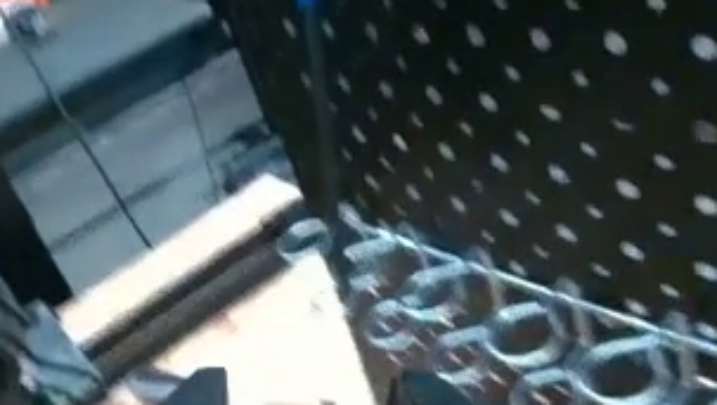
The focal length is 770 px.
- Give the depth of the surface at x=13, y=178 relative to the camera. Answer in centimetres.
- 96 centimetres
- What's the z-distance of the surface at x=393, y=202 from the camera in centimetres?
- 36 centimetres
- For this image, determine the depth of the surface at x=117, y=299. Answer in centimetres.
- 82 centimetres
